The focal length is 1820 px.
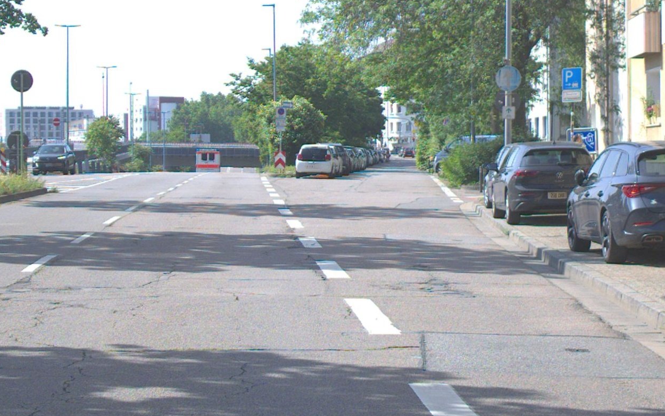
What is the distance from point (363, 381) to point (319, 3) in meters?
53.8

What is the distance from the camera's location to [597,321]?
15937 mm

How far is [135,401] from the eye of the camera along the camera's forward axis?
34.6ft

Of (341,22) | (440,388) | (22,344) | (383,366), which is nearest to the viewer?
(440,388)

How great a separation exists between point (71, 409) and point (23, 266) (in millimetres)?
10927

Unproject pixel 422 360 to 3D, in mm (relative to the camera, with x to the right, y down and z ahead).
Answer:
(628, 1061, 12787)

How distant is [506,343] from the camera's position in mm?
13927

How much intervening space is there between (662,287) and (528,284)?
6.72 feet

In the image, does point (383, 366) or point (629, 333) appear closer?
point (383, 366)

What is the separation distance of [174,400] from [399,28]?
5133cm

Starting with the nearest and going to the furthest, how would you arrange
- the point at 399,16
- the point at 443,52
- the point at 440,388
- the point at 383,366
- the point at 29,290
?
the point at 440,388 < the point at 383,366 < the point at 29,290 < the point at 399,16 < the point at 443,52

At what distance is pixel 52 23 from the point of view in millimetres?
45068

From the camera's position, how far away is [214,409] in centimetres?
1037

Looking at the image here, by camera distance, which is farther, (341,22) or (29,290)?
(341,22)

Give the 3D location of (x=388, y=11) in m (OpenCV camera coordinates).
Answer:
(1.87, -6.54, 60.98)

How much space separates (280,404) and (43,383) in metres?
1.62

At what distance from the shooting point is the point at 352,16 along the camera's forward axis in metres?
62.7

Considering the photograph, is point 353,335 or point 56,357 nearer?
point 56,357

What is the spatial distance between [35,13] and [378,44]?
18241 millimetres

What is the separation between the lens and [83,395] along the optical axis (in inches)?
424

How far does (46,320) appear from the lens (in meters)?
15.3

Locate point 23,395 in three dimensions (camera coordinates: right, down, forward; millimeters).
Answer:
(-1823, 1097, 10756)

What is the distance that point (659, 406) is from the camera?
11015 mm
